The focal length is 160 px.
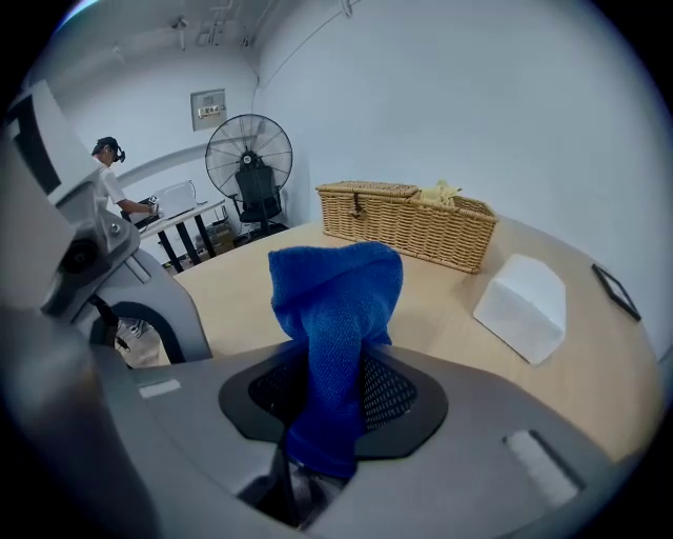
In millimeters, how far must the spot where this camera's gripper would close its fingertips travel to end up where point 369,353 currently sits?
34

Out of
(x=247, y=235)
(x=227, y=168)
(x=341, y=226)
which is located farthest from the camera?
(x=247, y=235)

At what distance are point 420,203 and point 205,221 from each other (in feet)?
8.594

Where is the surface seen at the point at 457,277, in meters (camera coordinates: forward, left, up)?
(0.201, -0.175, -0.016)

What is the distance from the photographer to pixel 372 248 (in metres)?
0.101

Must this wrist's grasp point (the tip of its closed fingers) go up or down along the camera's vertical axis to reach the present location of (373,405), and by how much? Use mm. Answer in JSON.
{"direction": "down", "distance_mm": 29}

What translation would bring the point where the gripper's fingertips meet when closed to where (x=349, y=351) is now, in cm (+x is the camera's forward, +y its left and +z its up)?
(-2.3, -1.3, 0.5)

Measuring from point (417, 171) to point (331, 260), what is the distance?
90.2cm

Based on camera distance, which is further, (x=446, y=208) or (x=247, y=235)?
(x=247, y=235)

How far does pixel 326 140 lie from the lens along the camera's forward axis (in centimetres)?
106.3

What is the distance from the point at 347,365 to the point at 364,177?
1.135 m

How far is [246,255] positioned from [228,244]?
2.244m

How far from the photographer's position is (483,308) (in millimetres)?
129

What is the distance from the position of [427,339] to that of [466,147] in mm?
840

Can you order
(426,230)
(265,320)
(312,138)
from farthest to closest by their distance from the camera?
(312,138) > (426,230) > (265,320)

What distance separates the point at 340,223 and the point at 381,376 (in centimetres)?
27.2

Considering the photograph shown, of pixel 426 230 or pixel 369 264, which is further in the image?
pixel 426 230

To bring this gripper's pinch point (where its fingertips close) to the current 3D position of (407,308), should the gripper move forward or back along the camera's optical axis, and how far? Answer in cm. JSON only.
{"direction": "forward", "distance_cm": 5.9}

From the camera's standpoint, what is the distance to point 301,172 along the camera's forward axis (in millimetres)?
1478

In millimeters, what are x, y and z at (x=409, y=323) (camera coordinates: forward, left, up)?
(150, -73, -59)

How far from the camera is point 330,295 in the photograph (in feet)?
0.310

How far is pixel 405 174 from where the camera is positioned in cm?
77.5

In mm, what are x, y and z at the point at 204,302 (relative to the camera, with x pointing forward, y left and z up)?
(181, 187, -51)

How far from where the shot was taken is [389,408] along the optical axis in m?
0.063

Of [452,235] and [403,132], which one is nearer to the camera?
[452,235]

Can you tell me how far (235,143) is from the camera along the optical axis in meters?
1.294

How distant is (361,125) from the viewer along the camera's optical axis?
808mm
